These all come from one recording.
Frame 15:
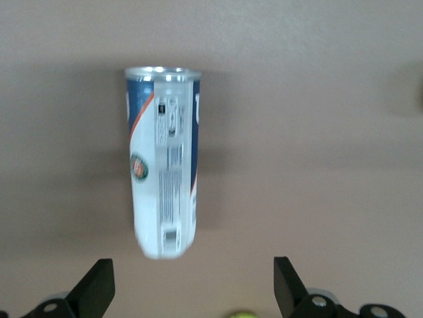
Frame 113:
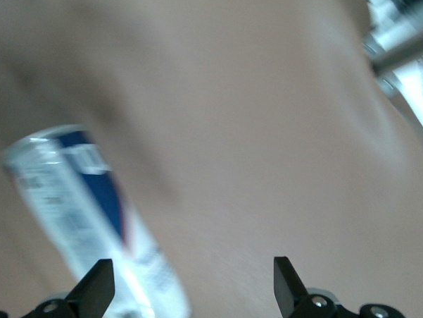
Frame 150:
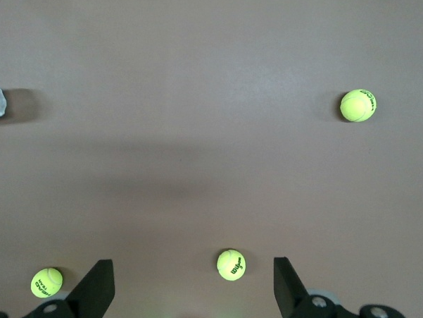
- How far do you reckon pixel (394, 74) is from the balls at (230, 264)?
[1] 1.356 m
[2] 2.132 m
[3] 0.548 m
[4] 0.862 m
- [3]
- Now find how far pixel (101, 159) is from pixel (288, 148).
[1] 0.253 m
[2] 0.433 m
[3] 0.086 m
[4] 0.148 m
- [2]
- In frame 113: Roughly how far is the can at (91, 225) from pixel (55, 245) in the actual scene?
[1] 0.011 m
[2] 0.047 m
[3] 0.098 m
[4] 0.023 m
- [3]
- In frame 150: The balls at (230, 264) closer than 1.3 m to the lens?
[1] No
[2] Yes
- [2]
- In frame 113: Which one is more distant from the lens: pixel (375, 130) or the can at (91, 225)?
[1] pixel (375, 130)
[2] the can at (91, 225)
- [1]
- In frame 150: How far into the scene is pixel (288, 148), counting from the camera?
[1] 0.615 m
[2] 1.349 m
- [1]
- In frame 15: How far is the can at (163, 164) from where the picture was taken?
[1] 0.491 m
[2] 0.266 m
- [2]
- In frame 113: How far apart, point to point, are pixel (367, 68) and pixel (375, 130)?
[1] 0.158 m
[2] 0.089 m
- [2]
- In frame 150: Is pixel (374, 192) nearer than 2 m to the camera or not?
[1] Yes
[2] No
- [1]
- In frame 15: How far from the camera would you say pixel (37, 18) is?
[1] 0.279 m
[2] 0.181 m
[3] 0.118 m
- [1]
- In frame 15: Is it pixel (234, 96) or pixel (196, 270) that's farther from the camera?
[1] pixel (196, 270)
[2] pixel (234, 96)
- [1]
